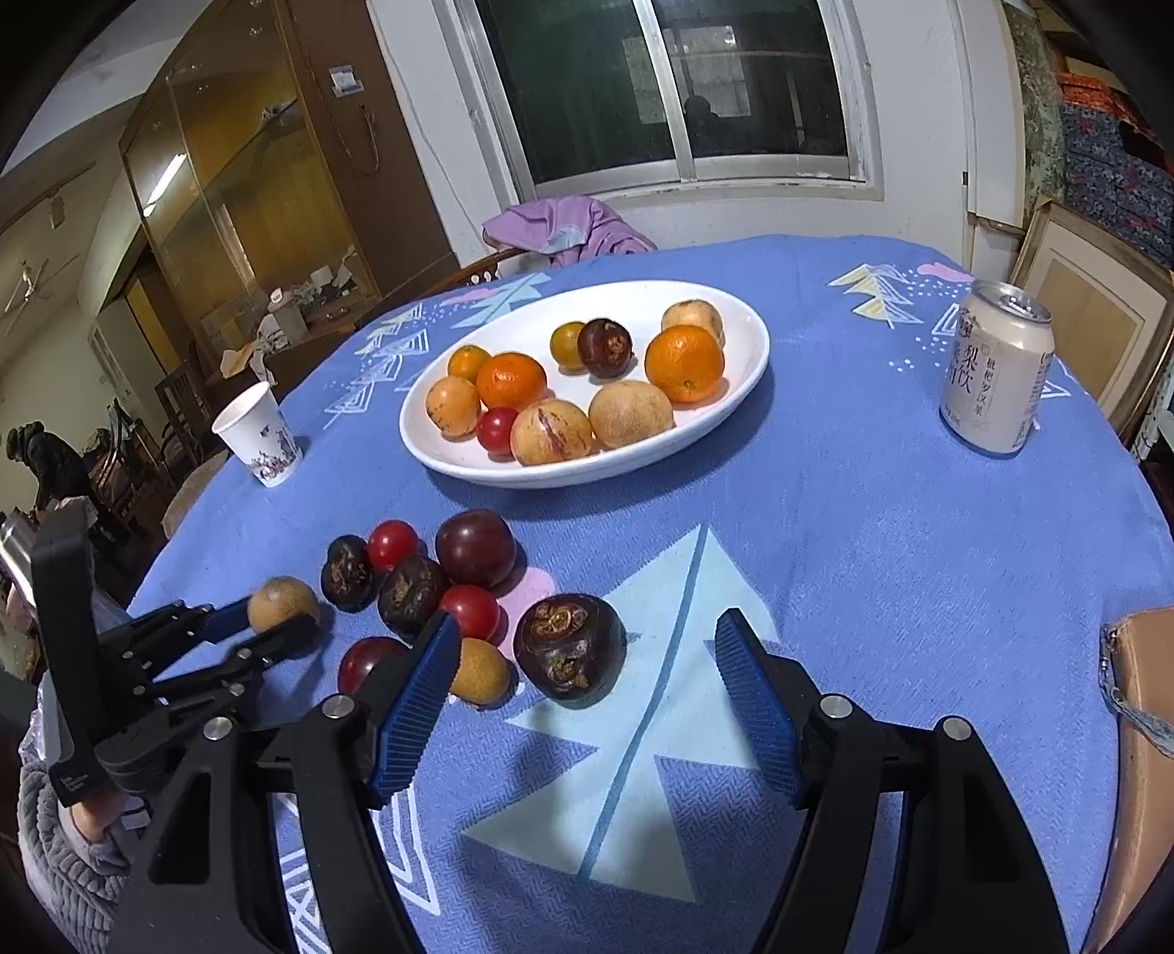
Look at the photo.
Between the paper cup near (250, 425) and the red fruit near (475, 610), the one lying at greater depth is the paper cup.
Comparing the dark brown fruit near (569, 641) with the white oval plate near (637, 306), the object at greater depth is the white oval plate.
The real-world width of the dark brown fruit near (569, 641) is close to 4 cm.
